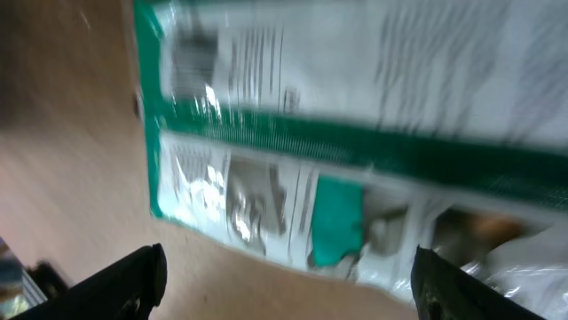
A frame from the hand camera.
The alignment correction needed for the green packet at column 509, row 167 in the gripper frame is 8 cm right and 3 cm up.
